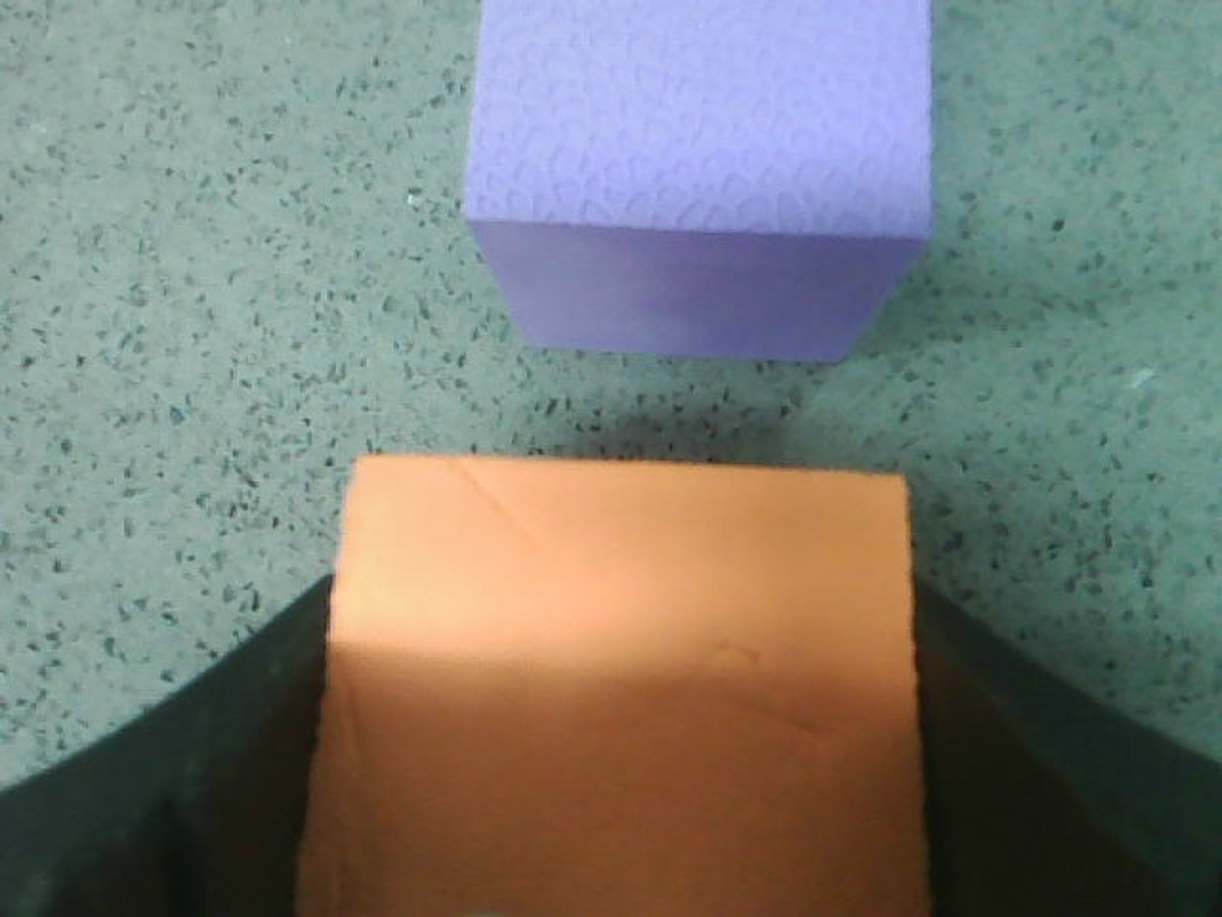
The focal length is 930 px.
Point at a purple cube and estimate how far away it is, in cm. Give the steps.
Location: (697, 172)
Edges: (466, 180), (928, 180)
Size in pixels = 928 - 466 = 462 px
True size ≈ 6.0 cm
Distance from the camera = focal length × true size / size in pixels = 930 × 6.0 / 462 = 12.1 cm
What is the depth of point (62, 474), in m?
0.180
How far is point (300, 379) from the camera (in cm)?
18.2
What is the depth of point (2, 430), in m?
0.183
